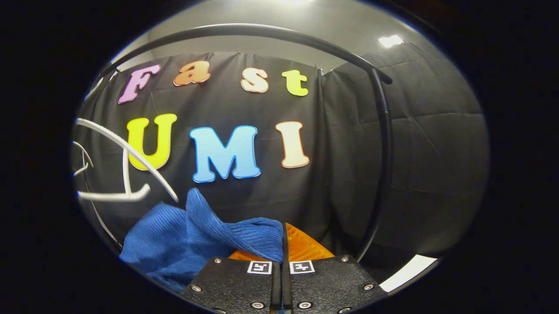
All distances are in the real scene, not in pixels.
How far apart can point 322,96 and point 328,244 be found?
1276mm

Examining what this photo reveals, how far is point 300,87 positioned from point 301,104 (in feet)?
0.550

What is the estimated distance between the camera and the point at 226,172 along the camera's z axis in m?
0.635

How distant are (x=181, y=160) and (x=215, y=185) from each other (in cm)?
21.6

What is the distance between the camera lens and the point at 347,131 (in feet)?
2.475

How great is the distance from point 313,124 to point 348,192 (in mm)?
523

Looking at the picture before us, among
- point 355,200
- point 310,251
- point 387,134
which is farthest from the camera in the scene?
point 355,200

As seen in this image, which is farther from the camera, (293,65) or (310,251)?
(293,65)

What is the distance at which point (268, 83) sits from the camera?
76.3 centimetres

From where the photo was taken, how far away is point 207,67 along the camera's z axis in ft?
1.937

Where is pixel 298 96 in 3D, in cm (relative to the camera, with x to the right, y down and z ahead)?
(11.9, -48.5, 84.6)

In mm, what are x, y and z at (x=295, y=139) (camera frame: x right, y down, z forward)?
(88, -134, 802)

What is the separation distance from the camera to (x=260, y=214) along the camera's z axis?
2.238 ft

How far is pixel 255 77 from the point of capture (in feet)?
2.391

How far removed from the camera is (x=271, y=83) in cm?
77.2

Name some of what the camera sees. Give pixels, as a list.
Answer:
- black cloth wall [428,165]

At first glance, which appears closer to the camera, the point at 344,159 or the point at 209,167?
the point at 209,167

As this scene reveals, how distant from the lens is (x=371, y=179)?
58.5 cm
